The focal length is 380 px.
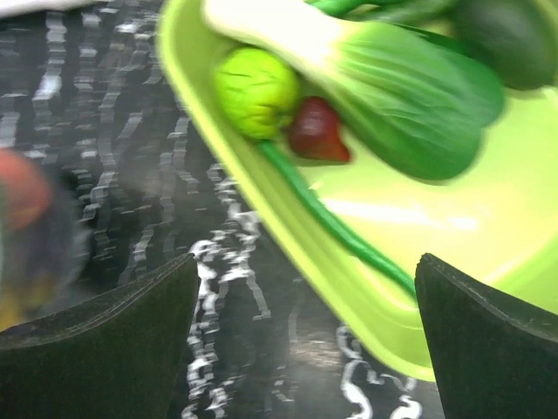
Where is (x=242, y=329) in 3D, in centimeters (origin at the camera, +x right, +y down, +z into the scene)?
(-3.1, 10.5, 33.3)

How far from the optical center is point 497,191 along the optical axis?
302mm

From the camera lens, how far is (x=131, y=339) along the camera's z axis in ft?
0.317

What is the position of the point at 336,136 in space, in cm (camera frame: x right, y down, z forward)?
(4.6, -5.8, 30.0)

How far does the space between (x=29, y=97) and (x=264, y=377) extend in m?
0.359

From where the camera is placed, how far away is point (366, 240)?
317 millimetres

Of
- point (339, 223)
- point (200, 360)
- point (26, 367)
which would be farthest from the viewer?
point (200, 360)

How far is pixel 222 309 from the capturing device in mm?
339

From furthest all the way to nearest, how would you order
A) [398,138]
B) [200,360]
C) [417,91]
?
1. [200,360]
2. [398,138]
3. [417,91]

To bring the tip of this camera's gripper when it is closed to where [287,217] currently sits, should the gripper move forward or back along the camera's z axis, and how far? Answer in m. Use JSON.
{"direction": "forward", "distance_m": 0.131}

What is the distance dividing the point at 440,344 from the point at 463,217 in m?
0.219

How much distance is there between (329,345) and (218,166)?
0.615 ft

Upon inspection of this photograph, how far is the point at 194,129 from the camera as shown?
36.4cm

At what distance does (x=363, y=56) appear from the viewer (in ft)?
0.882

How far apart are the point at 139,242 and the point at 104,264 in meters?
0.040

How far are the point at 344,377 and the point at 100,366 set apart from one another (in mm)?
270

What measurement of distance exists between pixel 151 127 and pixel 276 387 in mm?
264

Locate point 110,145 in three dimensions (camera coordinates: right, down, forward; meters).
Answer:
(-0.161, -0.062, 0.378)

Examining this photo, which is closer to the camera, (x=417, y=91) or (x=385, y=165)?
(x=417, y=91)

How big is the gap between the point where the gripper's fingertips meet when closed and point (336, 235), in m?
0.166

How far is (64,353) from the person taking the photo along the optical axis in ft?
0.235

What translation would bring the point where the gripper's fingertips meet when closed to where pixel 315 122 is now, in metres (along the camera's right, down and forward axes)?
(0.018, -0.088, 0.145)

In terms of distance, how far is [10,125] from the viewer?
40.1 centimetres

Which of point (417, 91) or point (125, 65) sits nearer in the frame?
point (417, 91)

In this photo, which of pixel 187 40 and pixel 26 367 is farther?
pixel 187 40

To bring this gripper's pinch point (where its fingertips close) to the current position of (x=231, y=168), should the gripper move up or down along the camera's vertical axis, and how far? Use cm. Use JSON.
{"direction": "up", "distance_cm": 4.9}

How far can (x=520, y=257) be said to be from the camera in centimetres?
29.2
